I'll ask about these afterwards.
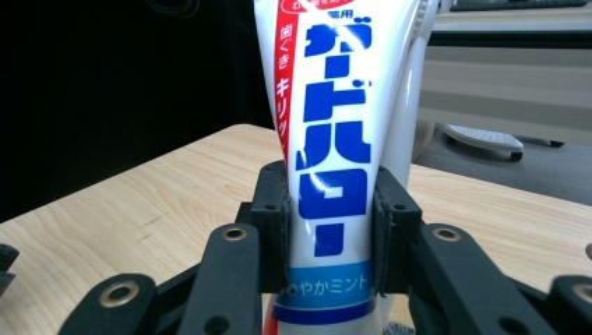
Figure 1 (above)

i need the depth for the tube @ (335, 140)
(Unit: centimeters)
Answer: 8.5
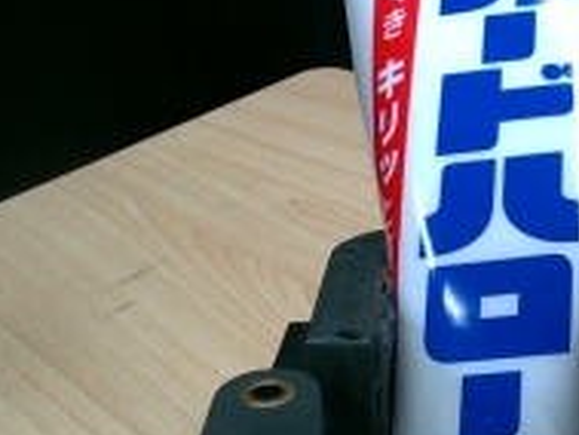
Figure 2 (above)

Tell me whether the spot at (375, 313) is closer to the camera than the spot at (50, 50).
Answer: Yes
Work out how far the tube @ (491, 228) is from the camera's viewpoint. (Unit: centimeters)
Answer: 8.3
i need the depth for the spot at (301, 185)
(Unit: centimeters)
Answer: 41.8
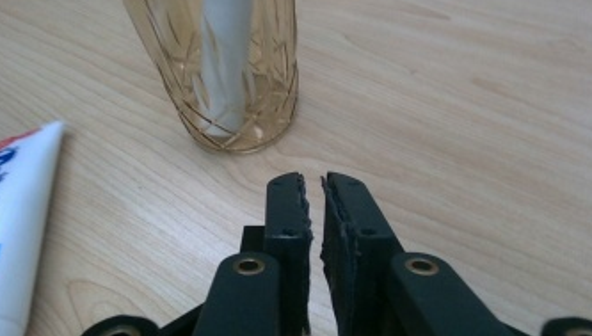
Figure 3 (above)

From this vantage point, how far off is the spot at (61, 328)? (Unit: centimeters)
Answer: 17.0
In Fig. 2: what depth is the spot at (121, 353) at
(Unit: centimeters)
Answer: 31.1
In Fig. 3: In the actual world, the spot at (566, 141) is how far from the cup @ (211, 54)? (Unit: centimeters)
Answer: 18.9
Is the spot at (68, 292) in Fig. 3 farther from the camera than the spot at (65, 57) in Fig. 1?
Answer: No
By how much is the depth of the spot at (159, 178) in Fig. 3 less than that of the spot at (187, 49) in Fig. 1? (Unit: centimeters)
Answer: 108.0
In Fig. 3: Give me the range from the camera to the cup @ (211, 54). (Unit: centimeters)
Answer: 16.7
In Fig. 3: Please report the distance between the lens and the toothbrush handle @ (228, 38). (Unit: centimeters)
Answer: 16.3
